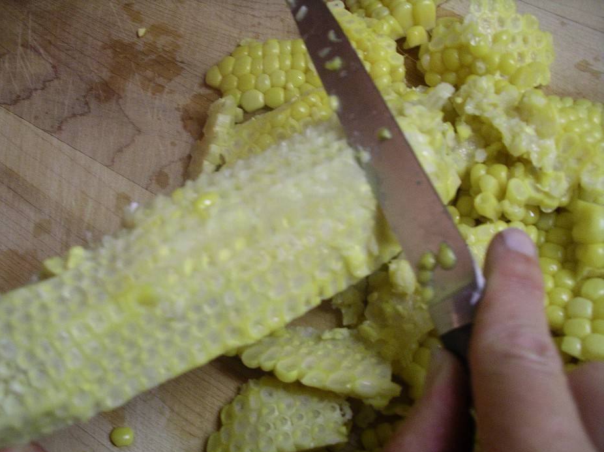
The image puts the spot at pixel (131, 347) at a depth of 27.3 centimetres.
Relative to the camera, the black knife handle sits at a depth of 26.7 centimetres.
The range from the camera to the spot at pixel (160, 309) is 26.9 centimetres.
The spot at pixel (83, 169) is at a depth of 35.8 centimetres.
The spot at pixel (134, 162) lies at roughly 35.9 centimetres from the camera.
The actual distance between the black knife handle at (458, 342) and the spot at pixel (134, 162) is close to 16.0 centimetres.
